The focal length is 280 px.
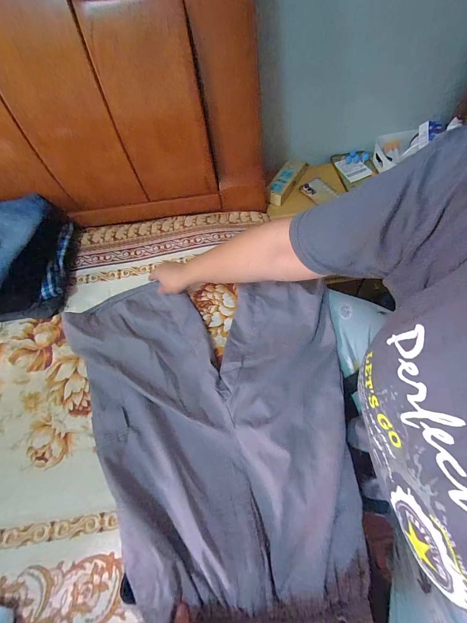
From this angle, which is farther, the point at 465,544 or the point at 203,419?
the point at 203,419

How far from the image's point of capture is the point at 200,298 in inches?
24.45

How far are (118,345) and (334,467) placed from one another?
44.0cm

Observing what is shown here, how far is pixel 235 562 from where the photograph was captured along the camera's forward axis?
0.392 m

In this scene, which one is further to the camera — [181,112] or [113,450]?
[181,112]

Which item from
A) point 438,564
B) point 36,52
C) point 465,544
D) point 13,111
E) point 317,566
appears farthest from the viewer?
point 13,111

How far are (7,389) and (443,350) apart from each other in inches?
28.46

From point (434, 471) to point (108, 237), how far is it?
2.547ft

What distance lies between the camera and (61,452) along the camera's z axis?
54.1 cm

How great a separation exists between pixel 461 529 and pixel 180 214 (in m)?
0.768

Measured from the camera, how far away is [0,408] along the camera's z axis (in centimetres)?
57.9

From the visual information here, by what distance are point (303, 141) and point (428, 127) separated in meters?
0.351

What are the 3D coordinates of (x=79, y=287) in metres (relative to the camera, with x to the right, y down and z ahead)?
(-0.352, -0.060, 0.683)

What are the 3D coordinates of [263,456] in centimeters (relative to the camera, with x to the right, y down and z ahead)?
(5.4, 23.2, 46.1)

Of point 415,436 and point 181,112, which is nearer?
point 415,436

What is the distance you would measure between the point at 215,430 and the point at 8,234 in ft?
1.893

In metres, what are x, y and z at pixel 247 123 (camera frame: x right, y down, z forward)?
(0.039, -0.451, 0.631)

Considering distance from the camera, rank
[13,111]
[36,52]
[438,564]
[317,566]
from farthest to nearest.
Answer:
[13,111] → [36,52] → [317,566] → [438,564]

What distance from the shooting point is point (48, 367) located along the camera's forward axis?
23.80 inches

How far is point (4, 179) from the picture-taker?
0.658 metres

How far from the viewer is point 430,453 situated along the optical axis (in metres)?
0.230

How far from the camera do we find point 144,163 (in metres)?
0.644

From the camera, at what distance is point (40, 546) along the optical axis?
47.5 cm
